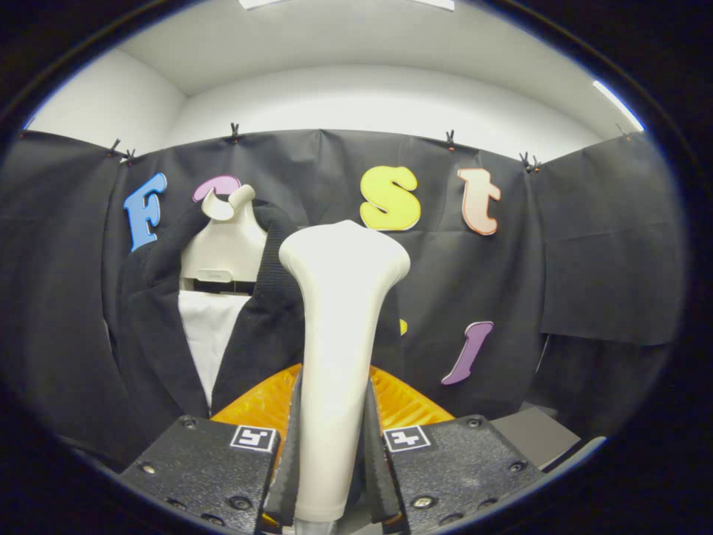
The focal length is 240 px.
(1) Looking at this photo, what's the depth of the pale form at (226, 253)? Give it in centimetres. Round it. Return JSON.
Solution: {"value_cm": 25}
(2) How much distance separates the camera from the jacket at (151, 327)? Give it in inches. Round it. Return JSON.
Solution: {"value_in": 7}
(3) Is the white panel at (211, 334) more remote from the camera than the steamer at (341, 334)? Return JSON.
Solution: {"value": true}
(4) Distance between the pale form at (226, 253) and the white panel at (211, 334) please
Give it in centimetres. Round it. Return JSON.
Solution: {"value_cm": 11}
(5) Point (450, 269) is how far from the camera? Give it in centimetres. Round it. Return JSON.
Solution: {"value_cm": 69}
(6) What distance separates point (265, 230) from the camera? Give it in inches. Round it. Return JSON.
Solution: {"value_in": 11}
